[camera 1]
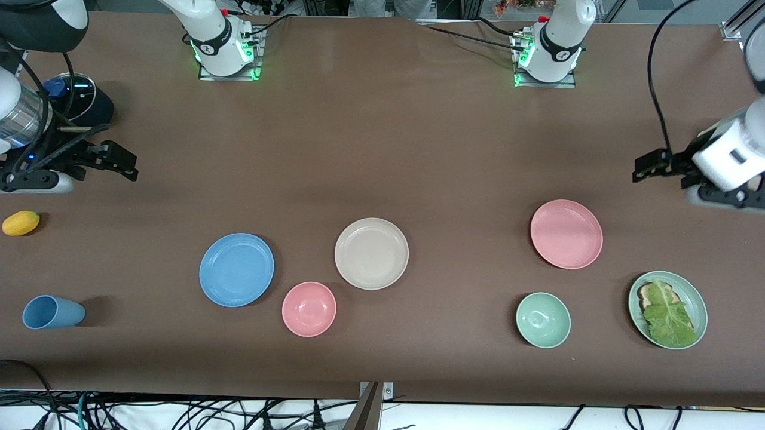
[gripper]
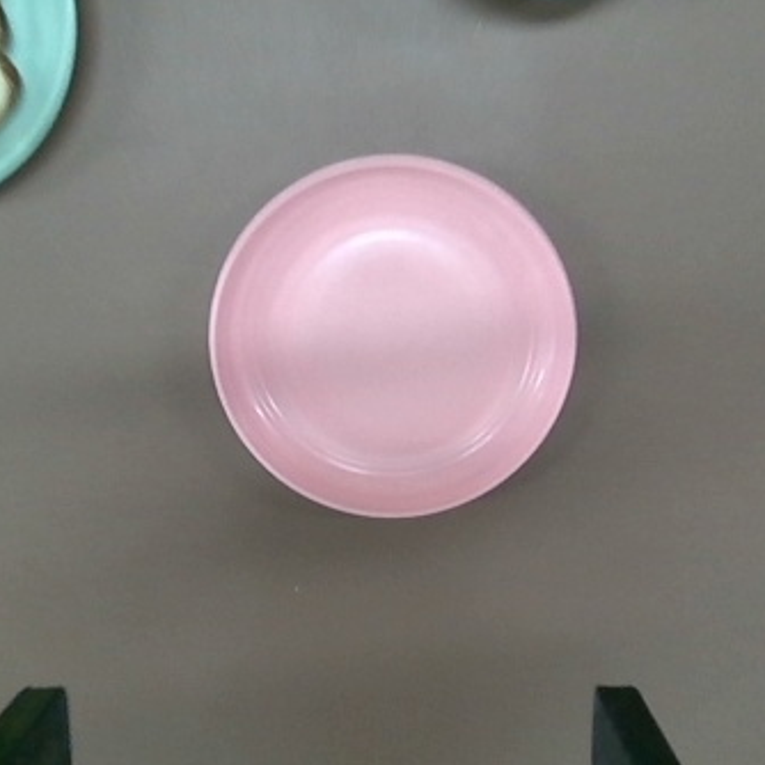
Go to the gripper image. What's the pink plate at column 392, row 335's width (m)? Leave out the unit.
0.198
